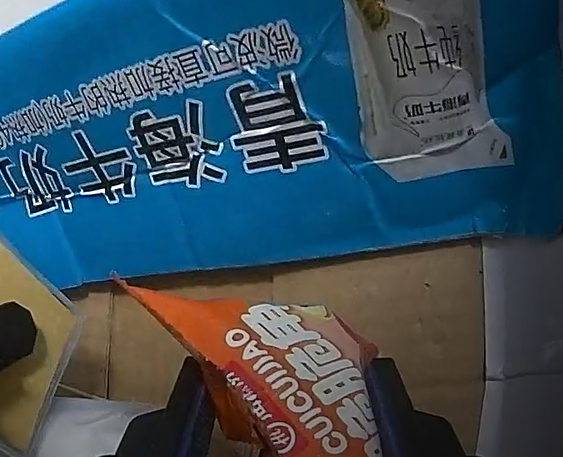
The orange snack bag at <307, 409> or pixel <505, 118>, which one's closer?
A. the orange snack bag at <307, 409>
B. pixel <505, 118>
A.
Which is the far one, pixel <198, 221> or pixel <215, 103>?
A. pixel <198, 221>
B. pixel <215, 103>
A.
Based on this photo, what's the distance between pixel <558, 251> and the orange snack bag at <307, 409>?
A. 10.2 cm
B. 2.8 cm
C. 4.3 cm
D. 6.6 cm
A.
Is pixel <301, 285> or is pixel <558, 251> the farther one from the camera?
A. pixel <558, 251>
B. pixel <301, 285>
B.
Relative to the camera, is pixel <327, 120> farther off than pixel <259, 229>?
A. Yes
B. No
B.
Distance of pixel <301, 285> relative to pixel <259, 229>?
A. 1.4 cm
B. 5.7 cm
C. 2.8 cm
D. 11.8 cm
C.
